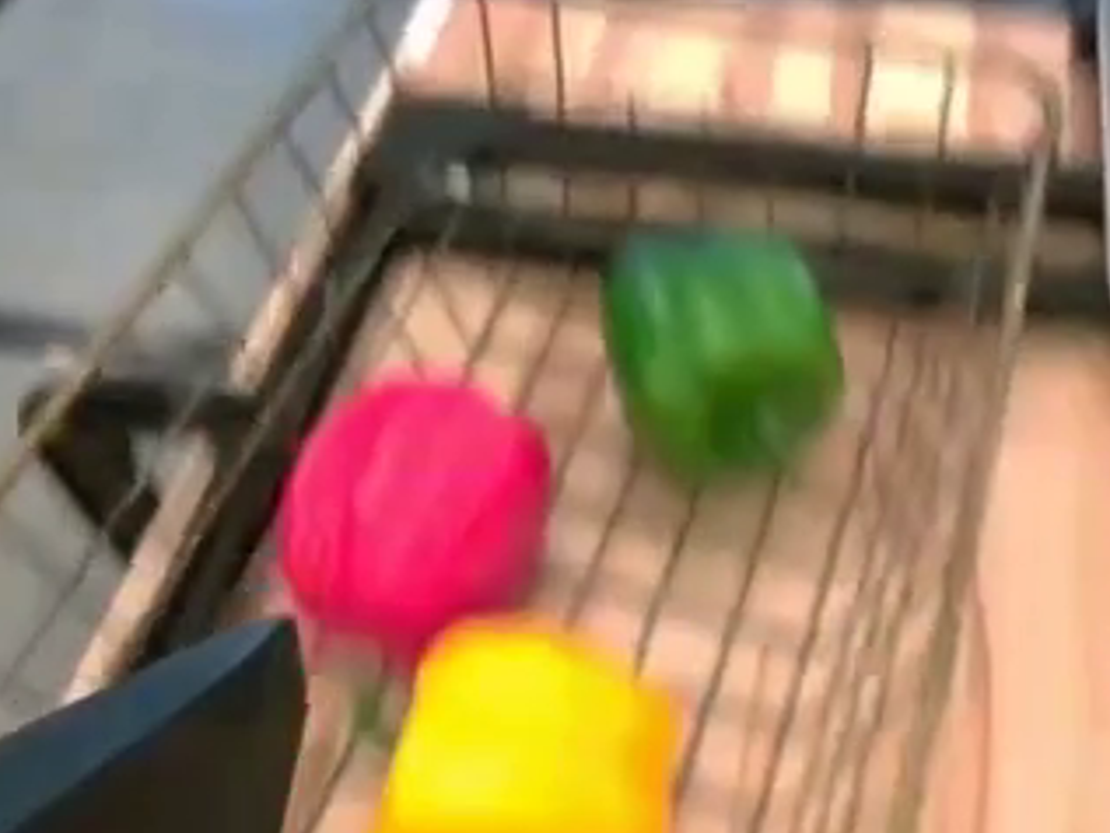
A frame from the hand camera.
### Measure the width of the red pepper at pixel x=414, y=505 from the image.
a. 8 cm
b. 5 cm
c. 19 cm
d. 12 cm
a

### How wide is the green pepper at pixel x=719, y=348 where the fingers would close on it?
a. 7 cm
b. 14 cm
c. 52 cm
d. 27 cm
a

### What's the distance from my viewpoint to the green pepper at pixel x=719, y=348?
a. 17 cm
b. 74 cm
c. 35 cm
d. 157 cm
c

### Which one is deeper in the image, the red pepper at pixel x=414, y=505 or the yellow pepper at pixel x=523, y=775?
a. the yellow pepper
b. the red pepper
b

